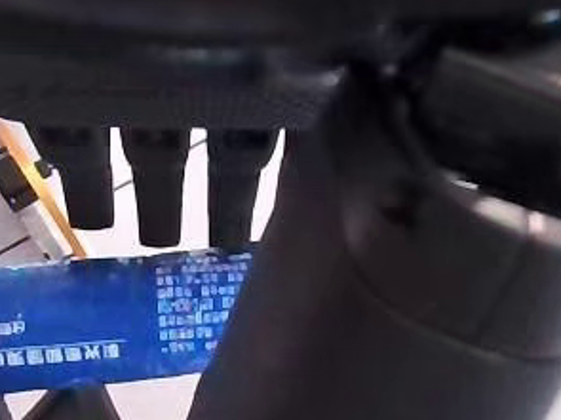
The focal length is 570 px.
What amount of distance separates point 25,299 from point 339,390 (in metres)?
0.117

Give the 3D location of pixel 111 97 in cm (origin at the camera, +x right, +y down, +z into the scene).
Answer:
(-2.1, -1.4, 7.1)

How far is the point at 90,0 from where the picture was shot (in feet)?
0.164

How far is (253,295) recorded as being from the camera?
0.224ft

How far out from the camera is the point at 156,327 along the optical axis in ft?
0.506

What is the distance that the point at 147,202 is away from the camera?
0.151 m

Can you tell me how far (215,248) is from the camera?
165mm

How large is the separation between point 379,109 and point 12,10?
0.113ft

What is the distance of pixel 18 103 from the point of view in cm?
7.5

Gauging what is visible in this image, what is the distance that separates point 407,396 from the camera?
0.059m

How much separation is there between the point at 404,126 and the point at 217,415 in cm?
4.2

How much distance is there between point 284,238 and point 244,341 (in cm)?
1.5

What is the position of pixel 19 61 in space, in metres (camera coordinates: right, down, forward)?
(-0.026, -0.015, 0.057)

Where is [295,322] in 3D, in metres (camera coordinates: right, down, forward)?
(0.002, 0.012, 0.062)

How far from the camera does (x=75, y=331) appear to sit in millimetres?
150

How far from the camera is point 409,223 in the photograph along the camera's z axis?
2.14 inches

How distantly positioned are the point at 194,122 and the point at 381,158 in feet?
0.111
